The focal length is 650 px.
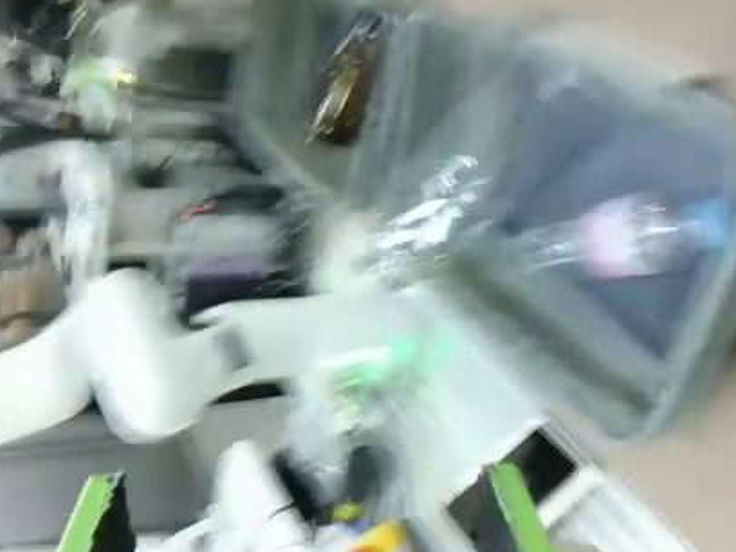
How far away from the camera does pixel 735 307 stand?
32.8 cm

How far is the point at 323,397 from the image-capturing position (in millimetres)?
960

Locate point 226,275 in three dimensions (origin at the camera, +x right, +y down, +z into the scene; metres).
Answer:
(-0.600, -0.005, 2.724)

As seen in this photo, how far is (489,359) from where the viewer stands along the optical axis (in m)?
0.780

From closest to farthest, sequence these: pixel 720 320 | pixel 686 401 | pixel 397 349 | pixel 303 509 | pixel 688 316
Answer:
pixel 720 320 → pixel 686 401 → pixel 688 316 → pixel 397 349 → pixel 303 509

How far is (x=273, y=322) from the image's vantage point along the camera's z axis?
0.878 metres

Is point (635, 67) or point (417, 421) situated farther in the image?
point (417, 421)

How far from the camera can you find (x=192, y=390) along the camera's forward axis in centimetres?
75.1

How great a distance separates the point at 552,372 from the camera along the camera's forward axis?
1.470 feet

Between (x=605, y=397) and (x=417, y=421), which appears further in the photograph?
(x=417, y=421)

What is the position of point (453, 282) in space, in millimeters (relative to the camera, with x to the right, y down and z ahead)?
(70, 5, 529)

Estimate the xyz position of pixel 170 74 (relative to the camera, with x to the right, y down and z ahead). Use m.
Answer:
(-0.692, -0.726, 2.180)

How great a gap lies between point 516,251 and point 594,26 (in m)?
0.200

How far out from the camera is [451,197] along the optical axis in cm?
58.4

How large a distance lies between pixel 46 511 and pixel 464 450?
8.878 feet

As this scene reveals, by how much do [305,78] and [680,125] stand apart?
52.0 centimetres

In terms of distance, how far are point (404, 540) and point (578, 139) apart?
0.640 metres

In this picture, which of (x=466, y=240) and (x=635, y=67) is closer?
(x=635, y=67)

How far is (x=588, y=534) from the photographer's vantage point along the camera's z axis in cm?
64.5

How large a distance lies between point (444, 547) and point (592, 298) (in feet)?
1.637

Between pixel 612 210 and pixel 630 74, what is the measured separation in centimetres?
11.0

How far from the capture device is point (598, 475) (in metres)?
0.638

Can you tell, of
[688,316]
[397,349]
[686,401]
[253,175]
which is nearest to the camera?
[686,401]
